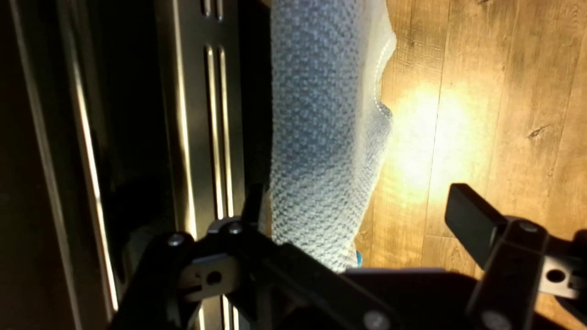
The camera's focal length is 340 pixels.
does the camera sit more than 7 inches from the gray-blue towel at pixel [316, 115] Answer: nope
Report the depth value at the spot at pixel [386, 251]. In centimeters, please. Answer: Looks like 109.2 centimeters.
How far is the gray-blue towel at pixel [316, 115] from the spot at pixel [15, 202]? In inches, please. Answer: They're about 4.5 inches apart.
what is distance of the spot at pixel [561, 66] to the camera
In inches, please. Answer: Maybe 33.7 inches.
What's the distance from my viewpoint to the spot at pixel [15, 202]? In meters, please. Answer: It's 0.113 meters away.
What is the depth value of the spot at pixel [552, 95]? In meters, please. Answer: 0.875 meters or so.
